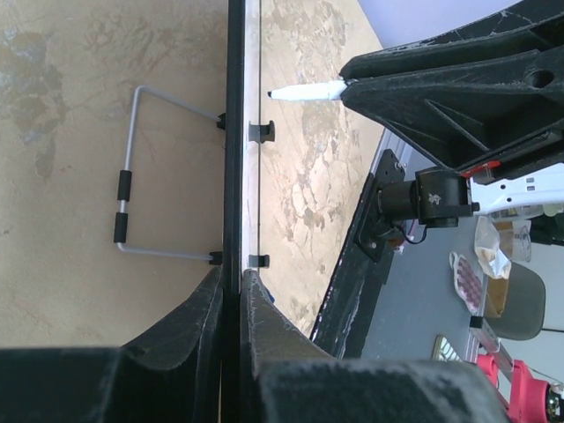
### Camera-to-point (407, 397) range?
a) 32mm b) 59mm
a)

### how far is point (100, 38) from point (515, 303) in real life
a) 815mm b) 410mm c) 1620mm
c)

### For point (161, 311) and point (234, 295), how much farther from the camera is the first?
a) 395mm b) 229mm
b)

